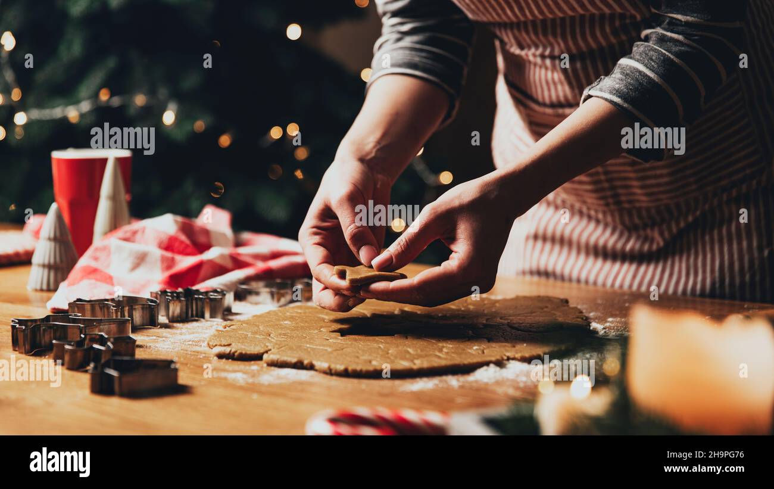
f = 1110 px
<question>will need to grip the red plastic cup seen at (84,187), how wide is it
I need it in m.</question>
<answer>I'd estimate 0.090 m.</answer>
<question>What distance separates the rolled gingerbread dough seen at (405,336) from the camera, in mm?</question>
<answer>Estimated at 1011 mm.</answer>
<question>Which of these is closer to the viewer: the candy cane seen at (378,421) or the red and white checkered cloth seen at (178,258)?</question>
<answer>The candy cane, it seems.</answer>
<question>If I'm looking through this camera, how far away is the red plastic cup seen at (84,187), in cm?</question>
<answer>Its depth is about 124.3 cm.</answer>
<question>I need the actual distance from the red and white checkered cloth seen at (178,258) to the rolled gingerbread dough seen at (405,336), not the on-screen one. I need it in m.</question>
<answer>Roughly 0.301 m.</answer>
